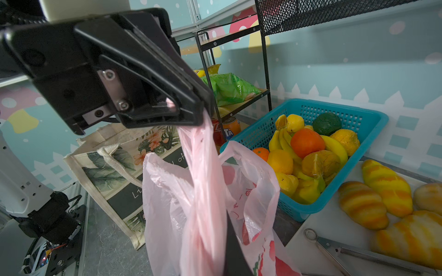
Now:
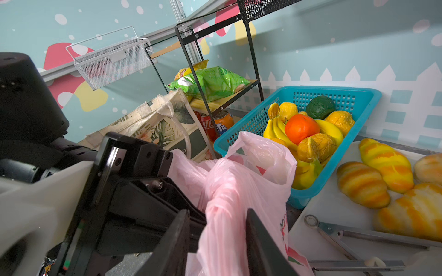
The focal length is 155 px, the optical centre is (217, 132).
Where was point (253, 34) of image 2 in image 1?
[267, 44]
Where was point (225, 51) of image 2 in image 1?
[237, 57]
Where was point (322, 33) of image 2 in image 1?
[336, 52]
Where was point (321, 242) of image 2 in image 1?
[318, 256]
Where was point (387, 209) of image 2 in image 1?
[385, 231]
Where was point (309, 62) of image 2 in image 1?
[320, 78]
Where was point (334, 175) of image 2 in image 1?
[337, 193]
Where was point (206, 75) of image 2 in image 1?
[218, 80]
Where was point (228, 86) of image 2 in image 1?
[238, 93]
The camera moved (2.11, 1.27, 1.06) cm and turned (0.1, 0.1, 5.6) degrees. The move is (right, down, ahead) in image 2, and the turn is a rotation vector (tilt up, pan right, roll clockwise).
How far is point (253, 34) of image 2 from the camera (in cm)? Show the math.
Same point in image 1: (267, 44)
Lens distortion: small, but non-square pixels can throw off triangulation
Depth by eye ≈ 55.1 cm
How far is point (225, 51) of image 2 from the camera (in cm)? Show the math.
Same point in image 1: (237, 57)
Lens distortion: small, but non-square pixels can throw off triangulation
Depth by eye ≈ 69.2 cm
